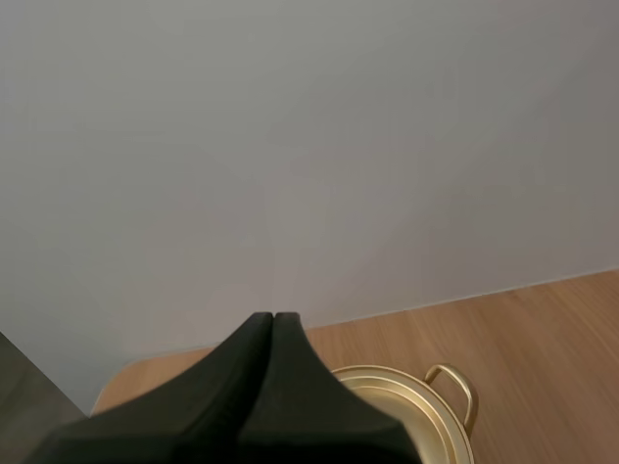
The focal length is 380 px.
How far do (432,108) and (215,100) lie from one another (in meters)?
0.196

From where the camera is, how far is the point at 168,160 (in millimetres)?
366

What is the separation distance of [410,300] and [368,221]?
0.140 m

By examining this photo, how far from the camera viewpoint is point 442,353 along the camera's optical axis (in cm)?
43.5

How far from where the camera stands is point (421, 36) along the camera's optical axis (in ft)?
1.024

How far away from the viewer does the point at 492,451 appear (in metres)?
0.340

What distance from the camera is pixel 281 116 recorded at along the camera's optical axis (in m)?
0.346

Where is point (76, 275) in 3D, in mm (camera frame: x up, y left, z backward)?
(-51, 271, -445)

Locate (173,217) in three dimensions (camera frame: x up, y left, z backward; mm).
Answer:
(15, 143, -405)

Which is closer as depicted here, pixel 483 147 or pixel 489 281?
pixel 483 147

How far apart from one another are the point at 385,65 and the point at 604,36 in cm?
19.0

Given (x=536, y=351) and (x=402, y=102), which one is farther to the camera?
(x=536, y=351)

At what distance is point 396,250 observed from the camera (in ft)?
1.460

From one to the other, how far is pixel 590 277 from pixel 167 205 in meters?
0.515

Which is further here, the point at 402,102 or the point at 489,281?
the point at 489,281

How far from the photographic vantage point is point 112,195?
1.262 ft

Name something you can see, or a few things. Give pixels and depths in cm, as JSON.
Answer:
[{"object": "pot", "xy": [427, 428], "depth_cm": 30.8}]

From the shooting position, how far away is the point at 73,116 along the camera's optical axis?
0.335m
